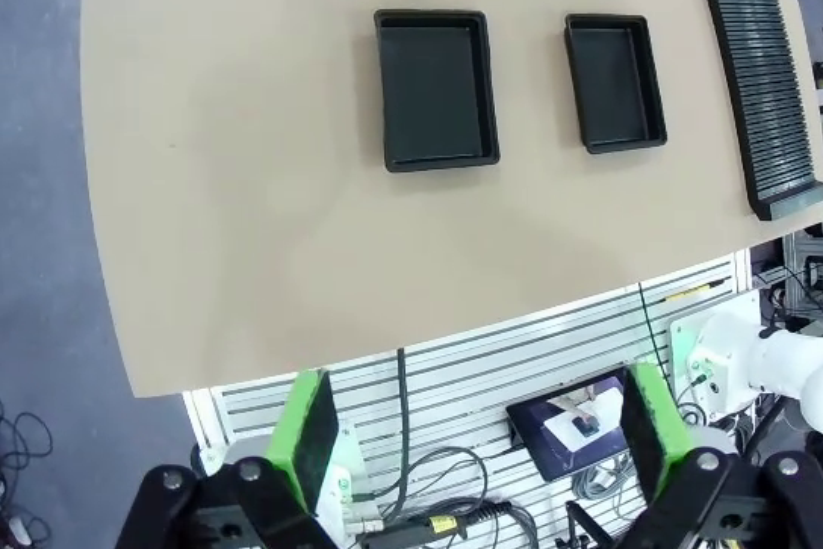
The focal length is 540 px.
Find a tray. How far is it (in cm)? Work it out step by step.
Location: (436, 68)
Edges: (383, 92), (490, 85)
Size in the image = √((490 − 383)² + (92 − 85)²) = 107 px
True size ≈ 12.9 cm
Depth = focal length × true size / size in the image = 540 × 12.9 / 107 = 65.1 cm
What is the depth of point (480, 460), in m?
0.824
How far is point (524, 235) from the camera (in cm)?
69.4
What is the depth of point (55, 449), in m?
1.141
